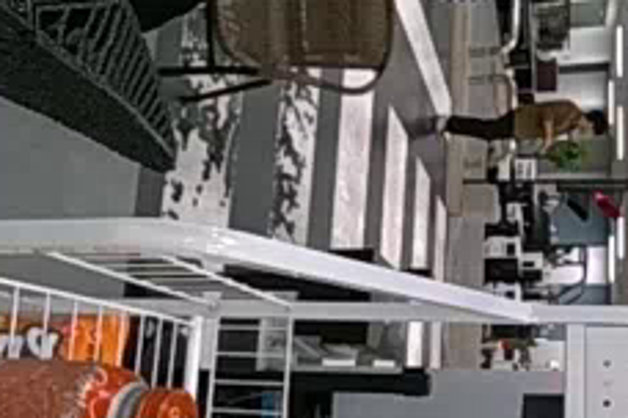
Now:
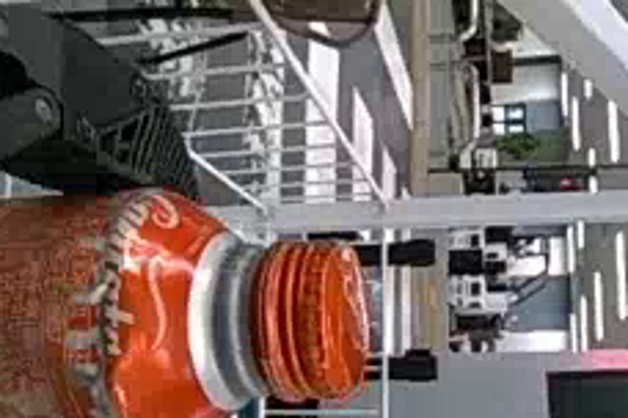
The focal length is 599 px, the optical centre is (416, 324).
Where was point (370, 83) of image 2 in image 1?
[407, 103]
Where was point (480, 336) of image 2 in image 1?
[513, 344]
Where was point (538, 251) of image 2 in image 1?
[576, 260]
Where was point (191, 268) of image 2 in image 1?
[107, 401]
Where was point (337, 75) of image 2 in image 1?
[372, 95]
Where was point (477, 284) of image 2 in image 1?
[513, 292]
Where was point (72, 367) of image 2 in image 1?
out of view
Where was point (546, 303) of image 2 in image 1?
hidden
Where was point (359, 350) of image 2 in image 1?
out of view
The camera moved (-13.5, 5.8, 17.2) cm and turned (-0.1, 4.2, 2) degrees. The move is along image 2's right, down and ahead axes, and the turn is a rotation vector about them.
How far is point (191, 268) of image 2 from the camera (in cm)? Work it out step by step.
Match in image 1: (107, 401)
Lens distortion: small
Without the rotation = (107, 401) rotated by (0.1, -4.2, -2) degrees = (52, 415)
Parallax in y = 415 - 268 = 147 px
Pixels from centre = 415 - 324 = 91 px
Depth = (focal length * move down - pixels from centre * move ahead) / parallax = (599 * 5.8 - 91 * 17.2) / 147 = (3474.2 - 1565.2) / 147 = 1909 / 147 = 13.0 cm
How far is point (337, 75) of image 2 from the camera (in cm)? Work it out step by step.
Match in image 1: (372, 95)
Lens distortion: small
Without the rotation = (372, 95) rotated by (0.1, -4.2, -2) degrees = (319, 94)
Parallax in y = 94 - 75 = 19 px
Pixels from centre = 94 - 324 = -230 px
Depth = (focal length * move down - pixels from centre * move ahead) / parallax = (599 * 5.8 - (-230) * 17.2) / 19 = (3474.2 - (-3956)) / 19 = 7430.2 / 19 = 391.1 cm
